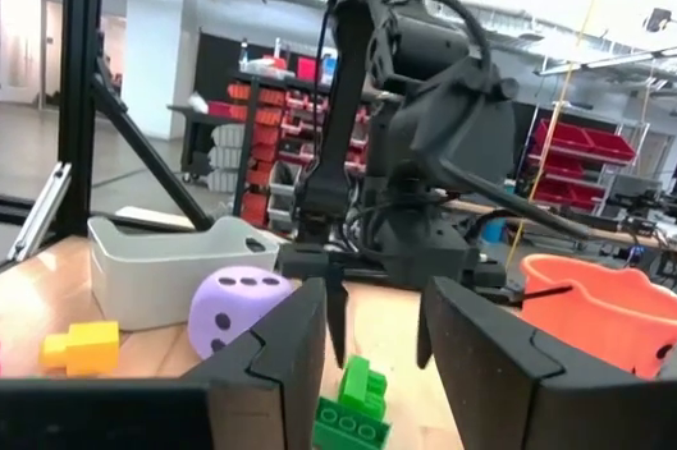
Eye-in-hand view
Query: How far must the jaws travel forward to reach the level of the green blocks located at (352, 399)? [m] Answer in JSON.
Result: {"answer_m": 0.171}
